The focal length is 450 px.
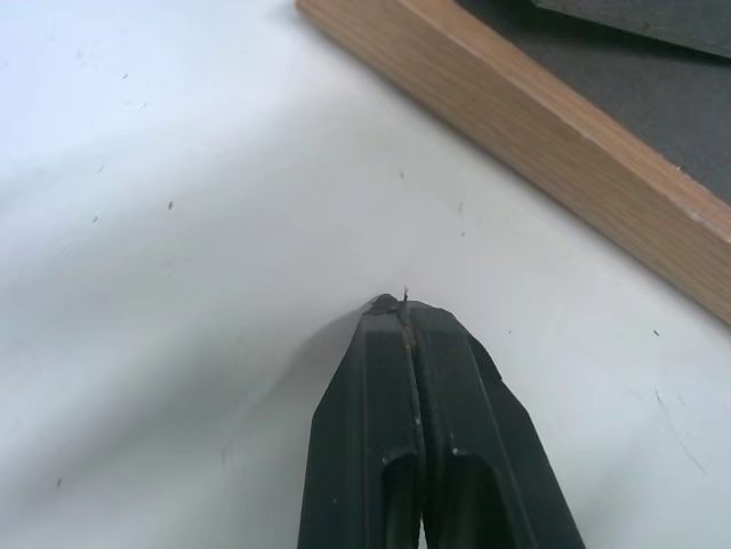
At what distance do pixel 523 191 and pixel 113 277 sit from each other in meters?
0.10

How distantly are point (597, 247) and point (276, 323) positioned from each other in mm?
82

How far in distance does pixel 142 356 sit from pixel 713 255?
0.434ft

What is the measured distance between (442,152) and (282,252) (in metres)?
0.05

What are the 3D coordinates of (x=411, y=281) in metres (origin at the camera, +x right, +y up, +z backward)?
(0.011, -0.001, -0.108)

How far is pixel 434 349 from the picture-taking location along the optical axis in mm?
72

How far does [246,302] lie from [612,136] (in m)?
0.10

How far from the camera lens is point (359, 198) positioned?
0.11m

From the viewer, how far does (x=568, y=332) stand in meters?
0.11

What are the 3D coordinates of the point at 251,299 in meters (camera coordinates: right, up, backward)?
(-0.025, -0.005, -0.099)

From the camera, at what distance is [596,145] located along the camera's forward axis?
10.5 centimetres

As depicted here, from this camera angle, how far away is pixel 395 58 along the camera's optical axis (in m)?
0.11

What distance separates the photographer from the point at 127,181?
0.10 meters

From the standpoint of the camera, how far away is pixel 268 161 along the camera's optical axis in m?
0.11

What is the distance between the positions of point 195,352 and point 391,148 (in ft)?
0.22

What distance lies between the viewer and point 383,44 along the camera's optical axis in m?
0.11

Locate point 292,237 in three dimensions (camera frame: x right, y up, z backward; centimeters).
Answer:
(-1.7, 0.9, -10.5)

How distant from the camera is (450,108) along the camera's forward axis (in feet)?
0.36
